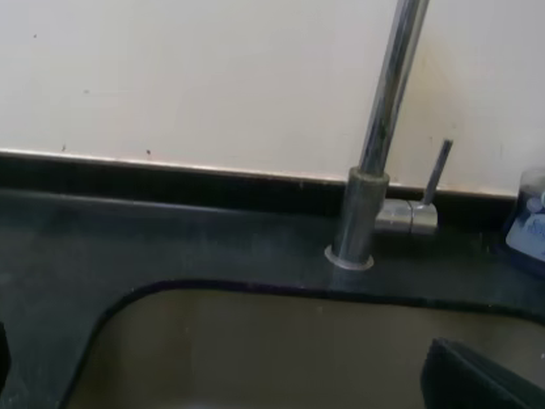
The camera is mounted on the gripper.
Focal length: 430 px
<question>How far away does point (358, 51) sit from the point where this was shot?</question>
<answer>0.451 m</answer>
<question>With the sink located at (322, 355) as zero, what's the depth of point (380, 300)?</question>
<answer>0.066 m</answer>
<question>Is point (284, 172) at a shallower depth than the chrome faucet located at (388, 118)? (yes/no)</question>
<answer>no</answer>
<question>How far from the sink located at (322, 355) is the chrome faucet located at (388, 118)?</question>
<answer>0.206 m</answer>
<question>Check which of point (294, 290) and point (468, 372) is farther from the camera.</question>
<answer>point (294, 290)</answer>
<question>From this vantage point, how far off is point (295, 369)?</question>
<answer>0.315 m</answer>
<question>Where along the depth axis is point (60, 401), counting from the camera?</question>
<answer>0.251 m</answer>
